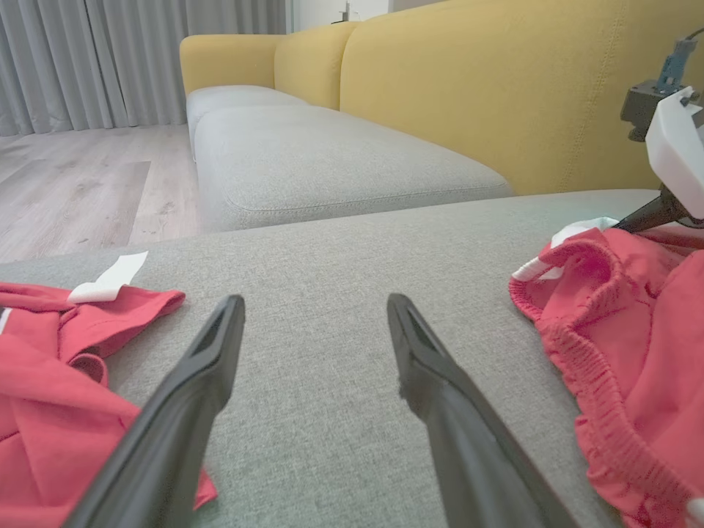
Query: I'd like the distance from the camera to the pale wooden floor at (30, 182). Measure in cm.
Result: 159 cm.
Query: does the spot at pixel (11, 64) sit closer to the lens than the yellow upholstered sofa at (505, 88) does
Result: no
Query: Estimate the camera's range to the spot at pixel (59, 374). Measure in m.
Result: I'd estimate 0.13 m.
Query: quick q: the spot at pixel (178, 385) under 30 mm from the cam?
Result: no
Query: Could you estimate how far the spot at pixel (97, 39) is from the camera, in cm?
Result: Maybe 259 cm.
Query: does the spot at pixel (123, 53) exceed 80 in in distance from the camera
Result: yes
